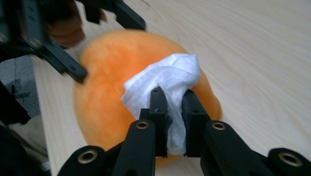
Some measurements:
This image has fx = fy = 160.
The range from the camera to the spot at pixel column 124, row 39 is 0.121 metres.
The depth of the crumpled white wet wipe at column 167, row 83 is 0.092 metres.
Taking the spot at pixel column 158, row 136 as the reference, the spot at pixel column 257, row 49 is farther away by 0.167 metres.
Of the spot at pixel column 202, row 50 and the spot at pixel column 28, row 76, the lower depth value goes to the spot at pixel column 202, row 50.
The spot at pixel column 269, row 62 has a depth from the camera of 0.224 metres.
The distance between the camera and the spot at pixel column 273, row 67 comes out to 0.218 metres.
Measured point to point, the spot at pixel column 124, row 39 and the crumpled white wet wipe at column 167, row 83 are 0.054 metres apart.
